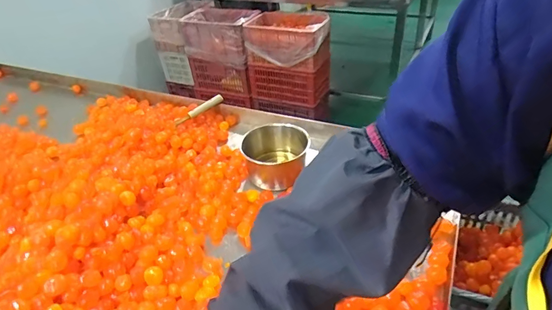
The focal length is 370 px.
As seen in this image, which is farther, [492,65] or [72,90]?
[72,90]

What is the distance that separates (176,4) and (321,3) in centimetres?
100.4

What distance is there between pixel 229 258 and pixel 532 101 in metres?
0.536

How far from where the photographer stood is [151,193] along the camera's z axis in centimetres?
77.8

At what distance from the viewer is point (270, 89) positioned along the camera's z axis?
7.699 feet

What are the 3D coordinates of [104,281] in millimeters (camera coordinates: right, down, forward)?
(-272, 202, 583)

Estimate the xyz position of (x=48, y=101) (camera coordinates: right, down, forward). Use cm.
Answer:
(-83.2, -19.7, 134.4)

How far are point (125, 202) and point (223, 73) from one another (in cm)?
191.1

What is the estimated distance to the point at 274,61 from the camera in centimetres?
220.5

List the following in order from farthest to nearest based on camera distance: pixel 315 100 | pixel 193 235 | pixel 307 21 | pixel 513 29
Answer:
1. pixel 315 100
2. pixel 307 21
3. pixel 193 235
4. pixel 513 29

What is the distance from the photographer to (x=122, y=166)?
81.8 centimetres

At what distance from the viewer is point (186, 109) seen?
1.031 metres

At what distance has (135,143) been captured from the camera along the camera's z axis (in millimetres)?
914

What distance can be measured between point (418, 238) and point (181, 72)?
2.594 meters

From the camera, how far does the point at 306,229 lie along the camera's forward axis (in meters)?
0.323

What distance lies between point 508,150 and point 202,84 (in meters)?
2.458

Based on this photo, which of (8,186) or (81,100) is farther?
(81,100)

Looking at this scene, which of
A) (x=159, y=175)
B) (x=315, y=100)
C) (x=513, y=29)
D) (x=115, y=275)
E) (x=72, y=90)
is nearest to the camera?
(x=513, y=29)

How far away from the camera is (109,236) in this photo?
2.150 feet

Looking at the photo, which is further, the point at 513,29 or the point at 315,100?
the point at 315,100

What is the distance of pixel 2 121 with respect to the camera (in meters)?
1.253

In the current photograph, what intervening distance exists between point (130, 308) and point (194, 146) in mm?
425

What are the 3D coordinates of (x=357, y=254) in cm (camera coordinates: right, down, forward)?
(6.6, 8.1, 29.8)
